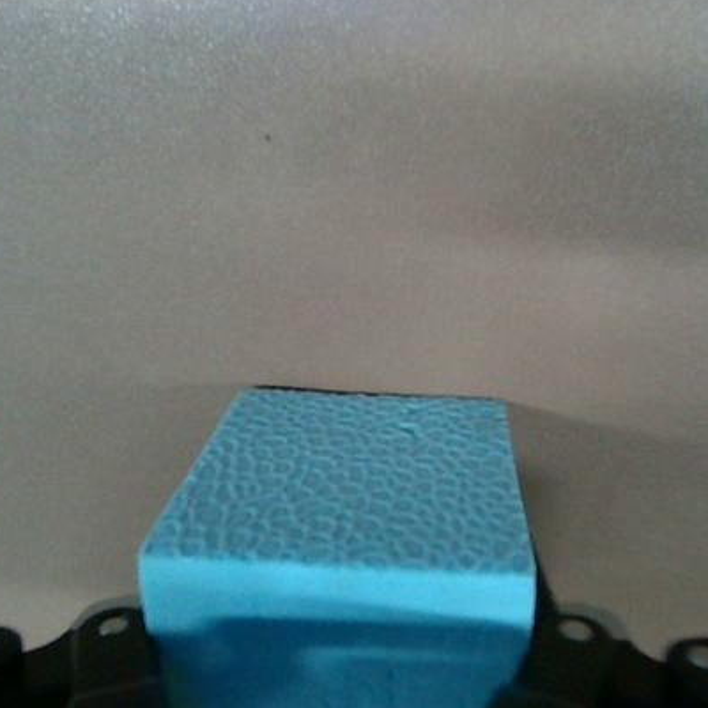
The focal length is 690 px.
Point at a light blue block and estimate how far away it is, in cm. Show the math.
Position in the image: (338, 554)
Edges: (140, 562), (533, 566)
Span in the image = √((533 - 140)² + (566 - 562)²) = 393 px
True span ≈ 6.0 cm
Distance = focal length · true span / span in the image = 690 · 6.0 / 393 = 10.5 cm
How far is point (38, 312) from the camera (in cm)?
15.6
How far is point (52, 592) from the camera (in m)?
0.18
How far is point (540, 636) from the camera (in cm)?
11.4
